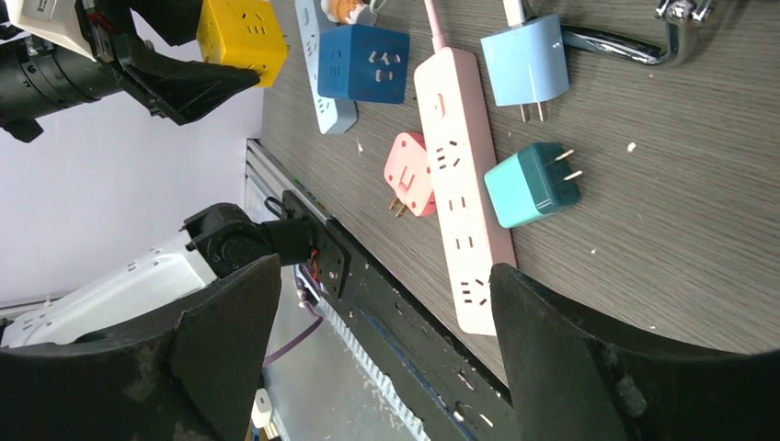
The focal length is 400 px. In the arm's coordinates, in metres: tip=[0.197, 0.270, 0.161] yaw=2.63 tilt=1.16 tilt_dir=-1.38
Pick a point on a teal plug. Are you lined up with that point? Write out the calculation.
Teal plug: at (532, 186)
Going straight down, the gripper lands at: (593, 236)
Gap right in the picture ~ -0.023 m
Gap up in the picture ~ 0.029 m
Picture right, in the arm's axes = (cos(yaw), sin(yaw)) = (cos(2.63), sin(2.63)) = (-0.872, 0.490)
Picture up, in the arm's axes = (-sin(yaw), cos(yaw)) = (-0.490, -0.872)
Move = gap right * picture right + gap up * picture up = -0.023 * (-0.872, 0.490) + 0.029 * (-0.490, -0.872) = (0.006, -0.037) m
Target = tip + move = (0.197, 0.270) + (0.006, -0.037) = (0.203, 0.233) m
Distance to move = sqrt(0.006**2 + (-0.037)**2) = 0.037 m
Lined up (within 0.02 m)? 0.037 >= 0.02, so no
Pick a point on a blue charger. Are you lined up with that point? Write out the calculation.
Blue charger: at (523, 52)
Going straight down, the gripper lands at: (593, 236)
Gap right in the picture ~ -0.023 m
Gap up in the picture ~ 0.102 m
Picture right, in the arm's axes = (cos(yaw), sin(yaw)) = (cos(2.63), sin(2.63)) = (-0.872, 0.490)
Picture up, in the arm's axes = (-sin(yaw), cos(yaw)) = (-0.490, -0.872)
Move = gap right * picture right + gap up * picture up = -0.023 * (-0.872, 0.490) + 0.102 * (-0.490, -0.872) = (-0.030, -0.100) m
Target = tip + move = (0.197, 0.270) + (-0.030, -0.100) = (0.167, 0.170) m
Distance to move = sqrt((-0.030)**2 + (-0.100)**2) = 0.104 m
Lined up (within 0.02 m)? 0.104 >= 0.02, so no
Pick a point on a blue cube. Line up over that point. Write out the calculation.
Blue cube: at (364, 50)
Going straight down, the gripper lands at: (593, 236)
Gap right in the picture ~ -0.170 m
Gap up in the picture ~ 0.137 m
Picture right, in the arm's axes = (cos(yaw), sin(yaw)) = (cos(2.63), sin(2.63)) = (-0.872, 0.490)
Picture up, in the arm's axes = (-sin(yaw), cos(yaw)) = (-0.490, -0.872)
Move = gap right * picture right + gap up * picture up = -0.170 * (-0.872, 0.490) + 0.137 * (-0.490, -0.872) = (0.081, -0.203) m
Target = tip + move = (0.197, 0.270) + (0.081, -0.203) = (0.278, 0.067) m
Distance to move = sqrt(0.081**2 + (-0.203)**2) = 0.219 m
Already lined up (within 0.02 m)? 0.219 >= 0.02, so no
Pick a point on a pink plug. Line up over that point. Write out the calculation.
Pink plug: at (407, 170)
Going straight down, the gripper lands at: (593, 236)
Gap right in the picture ~ -0.154 m
Gap up in the picture ~ 0.040 m
Picture right, in the arm's axes = (cos(yaw), sin(yaw)) = (cos(2.63), sin(2.63)) = (-0.872, 0.490)
Picture up, in the arm's axes = (-sin(yaw), cos(yaw)) = (-0.490, -0.872)
Move = gap right * picture right + gap up * picture up = -0.154 * (-0.872, 0.490) + 0.040 * (-0.490, -0.872) = (0.115, -0.110) m
Target = tip + move = (0.197, 0.270) + (0.115, -0.110) = (0.312, 0.160) m
Distance to move = sqrt(0.115**2 + (-0.110)**2) = 0.159 m
Already lined up (within 0.02 m)? 0.159 >= 0.02, so no
